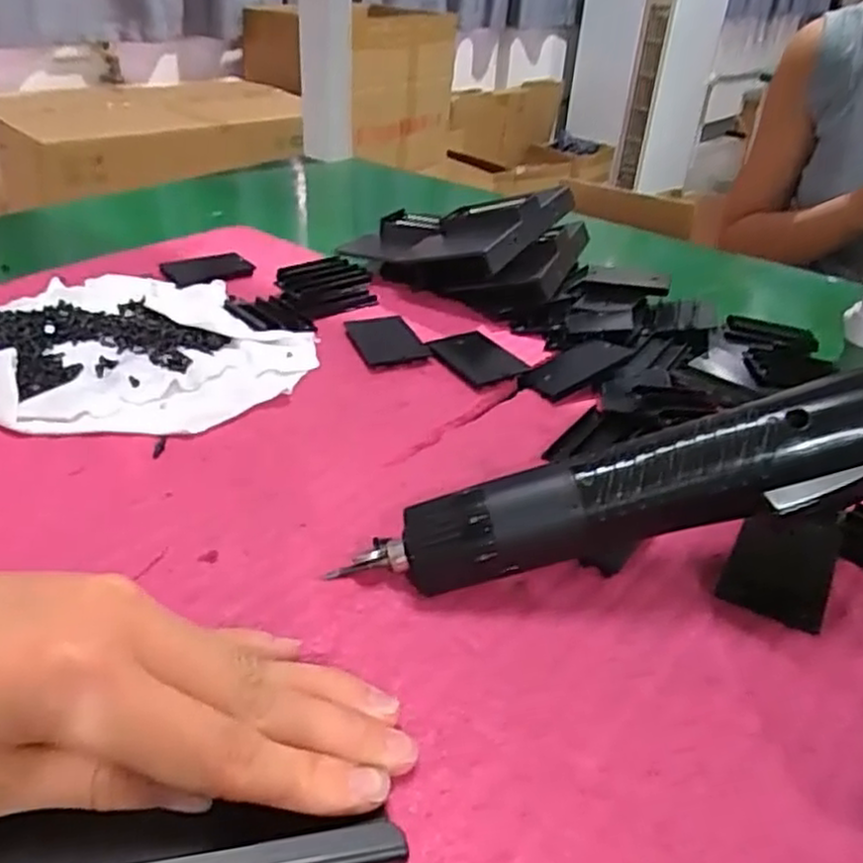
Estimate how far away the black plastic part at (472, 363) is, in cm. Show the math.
Edge pixels: (428, 344), (528, 369)
True size ≈ 5.8 cm
Size in the image = sqrt((528 - 428)^2 + (369 - 344)^2) = 103 px
Focal length ≈ 760 px
Distance = focal length * true size / size in the image = 760 * 5.8 / 103 = 42.8 cm
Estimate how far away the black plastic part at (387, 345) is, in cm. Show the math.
Edge pixels: (345, 322), (430, 356)
True size ≈ 5.3 cm
Size in the image = sqrt((430 - 345)^2 + (356 - 322)^2) = 92 px
Distance = focal length * true size / size in the image = 760 * 5.3 / 92 = 43.8 cm
